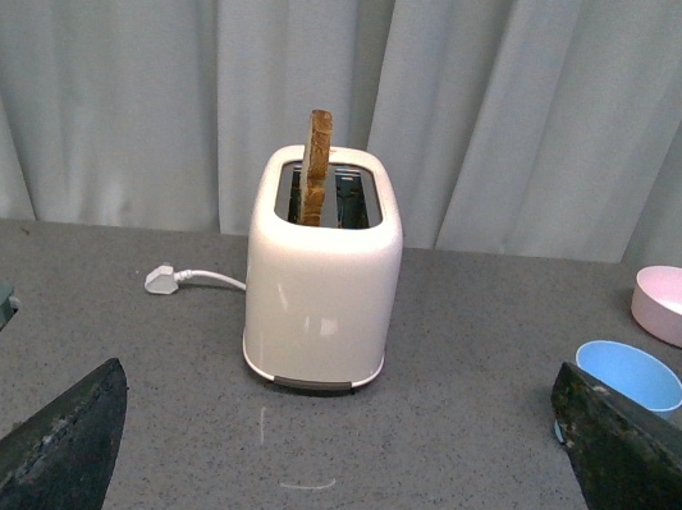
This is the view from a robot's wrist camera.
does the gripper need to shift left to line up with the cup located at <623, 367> No.
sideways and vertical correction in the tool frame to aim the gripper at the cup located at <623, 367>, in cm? Move 28.1 centimeters to the right and 21.1 centimeters down.
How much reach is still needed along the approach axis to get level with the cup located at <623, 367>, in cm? Something like 26.5 centimeters.
